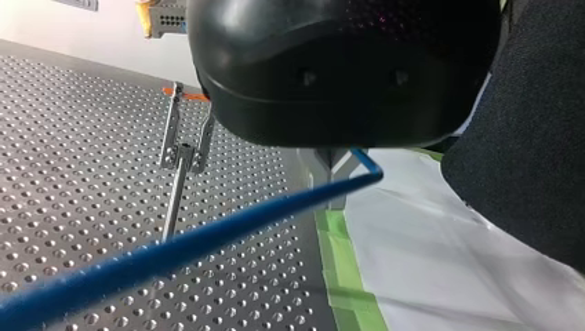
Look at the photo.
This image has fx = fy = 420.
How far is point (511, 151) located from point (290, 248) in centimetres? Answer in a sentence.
Measured point to point, point (511, 151) and point (290, 248) are 45.8 centimeters apart.
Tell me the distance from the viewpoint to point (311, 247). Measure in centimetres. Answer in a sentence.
The camera sees point (311, 247) at a depth of 44.9 centimeters.
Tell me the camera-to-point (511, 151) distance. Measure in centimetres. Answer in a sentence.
Point (511, 151) appears at a camera distance of 69.4 centimeters.
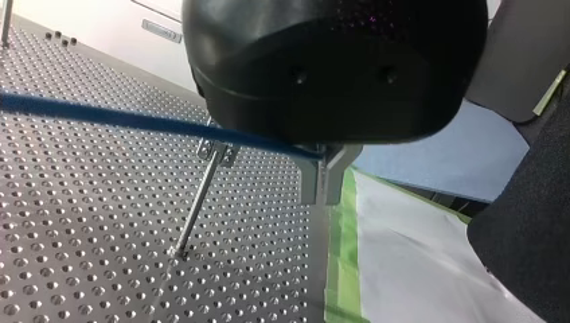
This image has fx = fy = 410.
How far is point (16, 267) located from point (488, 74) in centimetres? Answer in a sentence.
Measured point to point, point (16, 267) and point (488, 74) are 132.2 centimeters apart.
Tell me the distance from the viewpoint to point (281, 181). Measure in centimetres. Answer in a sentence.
The camera sees point (281, 181) at a depth of 61.7 centimeters.
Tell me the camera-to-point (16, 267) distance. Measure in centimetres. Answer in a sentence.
Point (16, 267) appears at a camera distance of 30.2 centimeters.
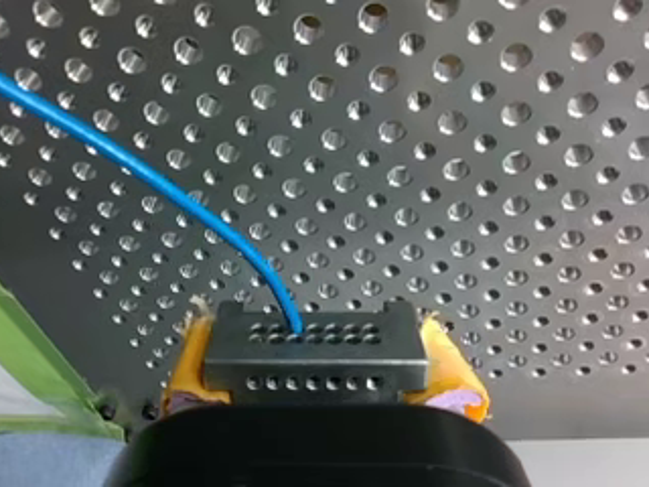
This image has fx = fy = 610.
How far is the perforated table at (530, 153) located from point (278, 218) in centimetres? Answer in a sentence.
Measured point to point, the perforated table at (530, 153) and point (278, 218) are 9.7 centimeters apart.
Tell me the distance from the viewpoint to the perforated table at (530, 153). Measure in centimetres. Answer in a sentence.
The camera sees the perforated table at (530, 153) at a depth of 21.4 centimeters.
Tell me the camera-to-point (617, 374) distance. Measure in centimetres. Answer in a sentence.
Point (617, 374) appears at a camera distance of 29.9 centimeters.
